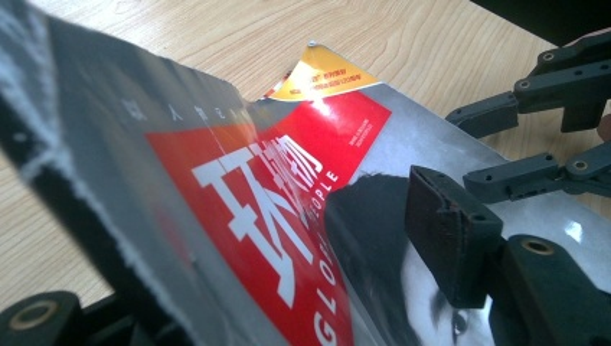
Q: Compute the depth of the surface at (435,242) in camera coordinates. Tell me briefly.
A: About 0.083 m.
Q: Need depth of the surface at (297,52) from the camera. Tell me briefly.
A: 0.217 m.
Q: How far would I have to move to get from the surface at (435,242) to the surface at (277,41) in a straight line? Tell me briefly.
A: Approximately 0.183 m.
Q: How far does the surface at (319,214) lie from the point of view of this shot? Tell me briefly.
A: It's about 0.141 m away.
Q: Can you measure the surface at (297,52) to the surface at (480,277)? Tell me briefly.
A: That's roughly 0.187 m.
